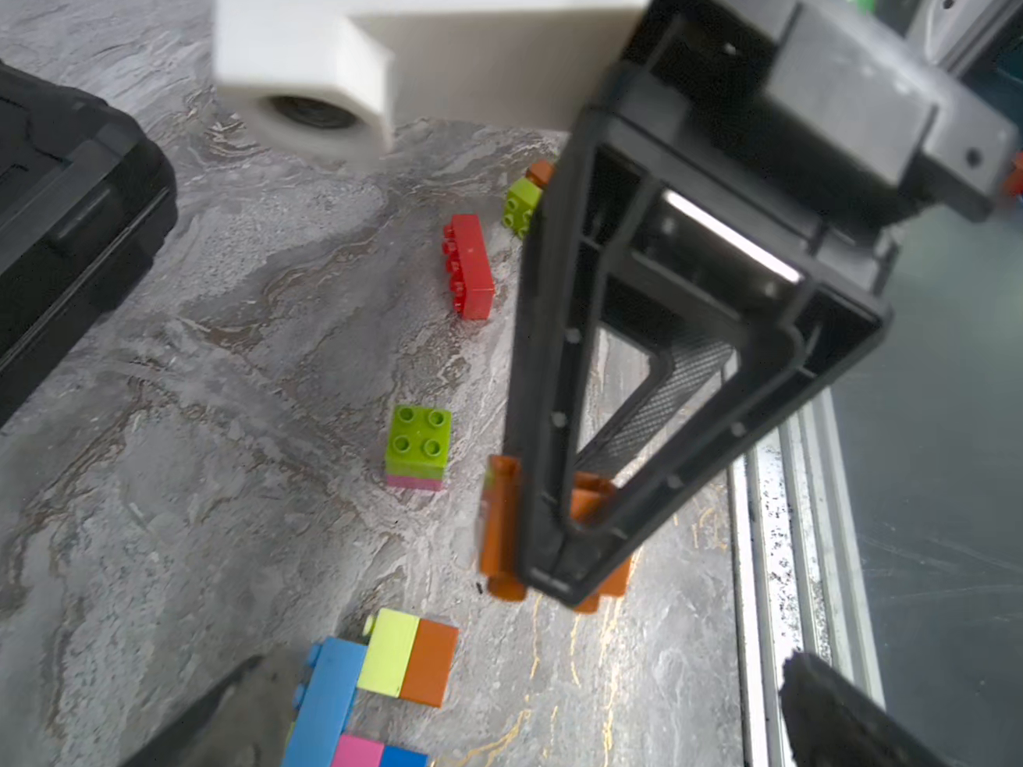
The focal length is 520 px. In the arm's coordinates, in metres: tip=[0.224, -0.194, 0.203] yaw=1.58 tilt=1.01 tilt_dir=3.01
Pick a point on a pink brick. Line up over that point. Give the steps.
Pink brick: at (357, 754)
Where the gripper would land: (456, 704)
Error right in the image ≈ -0.041 m
Error up in the image ≈ -0.018 m
Image right, in the arm's axes = (cos(yaw), sin(yaw)) = (cos(1.58), sin(1.58)) = (-0.009, 1.000)
Image up, in the arm's axes = (-sin(yaw), cos(yaw)) = (-1.000, -0.009)
Move = error right · image right + error up · image up = -0.041 · (-0.009, 1.000) + (-0.018) · (-1.000, -0.009) = (0.018, -0.041) m
New position = tip + move = (0.224, -0.194) + (0.018, -0.041) = (0.242, -0.235) m
Length of the move = √(0.018² + (-0.041)²) = 0.045 m
Lined up already (within 0.02 m)? 0.045 ≥ 0.02, so no
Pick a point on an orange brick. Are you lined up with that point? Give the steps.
Orange brick: at (435, 640)
Where the gripper would land: (456, 704)
Error right in the image ≈ -0.014 m
Error up in the image ≈ 0.023 m
Image right, in the arm's axes = (cos(yaw), sin(yaw)) = (cos(1.58), sin(1.58)) = (-0.009, 1.000)
Image up, in the arm's axes = (-sin(yaw), cos(yaw)) = (-1.000, -0.009)
Move = error right · image right + error up · image up = -0.014 · (-0.009, 1.000) + 0.023 · (-1.000, -0.009) = (-0.023, -0.014) m
New position = tip + move = (0.224, -0.194) + (-0.023, -0.014) = (0.201, -0.208) m
Length of the move = √((-0.023)² + (-0.014)²) = 0.027 m
Lined up (within 0.02 m)? 0.027 ≥ 0.02, so no
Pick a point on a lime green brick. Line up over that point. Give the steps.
Lime green brick: at (388, 627)
Where the gripper would land: (456, 704)
Error right in the image ≈ -0.035 m
Error up in the image ≈ 0.028 m
Image right, in the arm's axes = (cos(yaw), sin(yaw)) = (cos(1.58), sin(1.58)) = (-0.009, 1.000)
Image up, in the arm's axes = (-sin(yaw), cos(yaw)) = (-1.000, -0.009)
Move = error right · image right + error up · image up = -0.035 · (-0.009, 1.000) + 0.028 · (-1.000, -0.009) = (-0.028, -0.035) m
New position = tip + move = (0.224, -0.194) + (-0.028, -0.035) = (0.196, -0.229) m
Length of the move = √((-0.028)² + (-0.035)²) = 0.045 m
Lined up already (within 0.02 m)? 0.045 ≥ 0.02, so no
